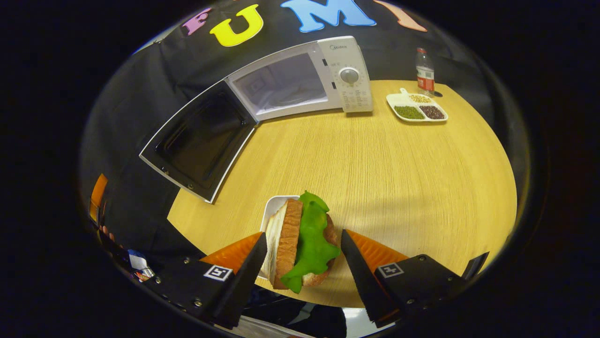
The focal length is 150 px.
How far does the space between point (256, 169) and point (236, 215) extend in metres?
0.136

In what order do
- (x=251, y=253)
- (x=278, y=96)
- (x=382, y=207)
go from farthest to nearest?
(x=278, y=96)
(x=382, y=207)
(x=251, y=253)

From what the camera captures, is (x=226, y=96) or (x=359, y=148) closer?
(x=359, y=148)

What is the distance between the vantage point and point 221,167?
1.234ft

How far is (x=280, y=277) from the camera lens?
95 mm

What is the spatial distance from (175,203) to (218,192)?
322 mm

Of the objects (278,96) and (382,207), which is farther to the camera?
(278,96)

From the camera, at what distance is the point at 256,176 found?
350 millimetres

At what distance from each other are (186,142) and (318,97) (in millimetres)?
390

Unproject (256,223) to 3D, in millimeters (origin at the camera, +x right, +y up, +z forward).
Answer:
(-89, -115, 271)

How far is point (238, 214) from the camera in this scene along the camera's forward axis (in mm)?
300

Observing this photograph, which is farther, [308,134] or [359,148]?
[308,134]

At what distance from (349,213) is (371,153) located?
0.469 feet

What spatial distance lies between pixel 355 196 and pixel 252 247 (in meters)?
0.186

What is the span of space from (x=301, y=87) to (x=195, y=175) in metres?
0.463

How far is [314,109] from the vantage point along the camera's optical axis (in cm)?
40.5

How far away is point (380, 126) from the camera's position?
12.12 inches

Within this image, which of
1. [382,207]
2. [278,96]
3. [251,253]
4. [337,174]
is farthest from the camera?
[278,96]

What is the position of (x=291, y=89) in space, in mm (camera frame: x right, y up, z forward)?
(-36, 342, 476)

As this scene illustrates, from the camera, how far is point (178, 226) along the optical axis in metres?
0.354

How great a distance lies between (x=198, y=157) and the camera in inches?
12.19

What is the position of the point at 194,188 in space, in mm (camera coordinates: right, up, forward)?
(-261, -45, 297)

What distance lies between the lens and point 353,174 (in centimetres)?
26.4
